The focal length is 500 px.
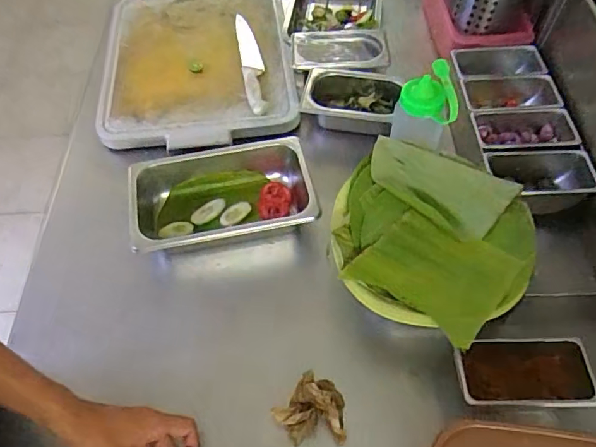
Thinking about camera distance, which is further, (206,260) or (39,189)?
(39,189)

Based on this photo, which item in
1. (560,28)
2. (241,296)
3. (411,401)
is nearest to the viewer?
(411,401)

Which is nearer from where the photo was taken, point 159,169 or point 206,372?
point 206,372

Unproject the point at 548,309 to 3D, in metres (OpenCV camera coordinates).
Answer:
(0.305, 0.105, 0.617)

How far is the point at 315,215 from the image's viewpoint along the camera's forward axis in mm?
672

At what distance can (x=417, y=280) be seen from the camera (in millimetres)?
576

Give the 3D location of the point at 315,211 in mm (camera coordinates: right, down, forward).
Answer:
(24, -16, 672)

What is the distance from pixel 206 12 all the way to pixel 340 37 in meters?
0.299

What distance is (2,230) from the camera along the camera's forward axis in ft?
5.552

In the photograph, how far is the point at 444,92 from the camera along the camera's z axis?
606 mm

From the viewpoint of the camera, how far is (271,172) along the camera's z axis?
2.531 ft

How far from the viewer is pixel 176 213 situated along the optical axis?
781 mm

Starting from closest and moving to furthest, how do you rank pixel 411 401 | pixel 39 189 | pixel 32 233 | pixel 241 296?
pixel 411 401
pixel 241 296
pixel 32 233
pixel 39 189

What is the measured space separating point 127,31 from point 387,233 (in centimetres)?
66.2

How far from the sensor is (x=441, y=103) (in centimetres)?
61.6

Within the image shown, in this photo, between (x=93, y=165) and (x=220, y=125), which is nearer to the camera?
(x=220, y=125)

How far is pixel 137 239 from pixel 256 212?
18.7cm

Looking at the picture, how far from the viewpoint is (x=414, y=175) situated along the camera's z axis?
641 millimetres

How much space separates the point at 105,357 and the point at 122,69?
0.498 m

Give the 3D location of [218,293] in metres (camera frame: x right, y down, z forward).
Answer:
(-0.112, 0.098, 0.693)

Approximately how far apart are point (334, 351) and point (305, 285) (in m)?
0.098

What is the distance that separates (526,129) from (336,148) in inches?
11.33

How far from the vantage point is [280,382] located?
0.611m
